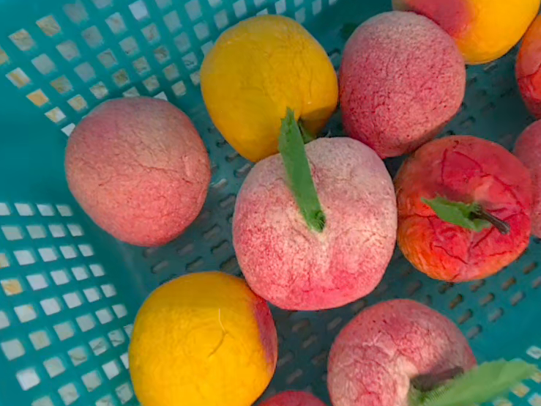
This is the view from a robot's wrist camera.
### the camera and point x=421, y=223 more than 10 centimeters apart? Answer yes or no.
yes

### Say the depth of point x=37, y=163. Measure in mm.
Around 237 millimeters.

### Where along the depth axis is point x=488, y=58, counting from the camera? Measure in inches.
Estimated at 9.8 inches.

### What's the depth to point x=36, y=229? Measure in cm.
That's 22.2 centimeters.

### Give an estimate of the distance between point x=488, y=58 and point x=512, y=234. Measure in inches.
That's roughly 3.7 inches.

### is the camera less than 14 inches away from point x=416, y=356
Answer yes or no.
yes

